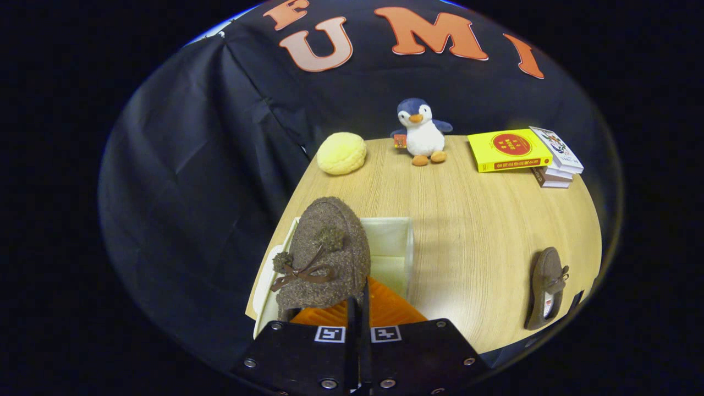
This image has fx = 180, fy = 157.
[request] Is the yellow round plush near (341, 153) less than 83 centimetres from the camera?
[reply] yes
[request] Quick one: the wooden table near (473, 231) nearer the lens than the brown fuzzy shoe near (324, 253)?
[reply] no
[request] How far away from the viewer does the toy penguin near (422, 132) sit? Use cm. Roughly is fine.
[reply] about 45 centimetres
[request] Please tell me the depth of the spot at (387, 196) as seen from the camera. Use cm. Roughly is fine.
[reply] about 47 centimetres
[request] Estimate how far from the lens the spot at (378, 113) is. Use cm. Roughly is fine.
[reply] about 68 centimetres
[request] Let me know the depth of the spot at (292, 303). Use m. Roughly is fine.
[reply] about 0.10 metres
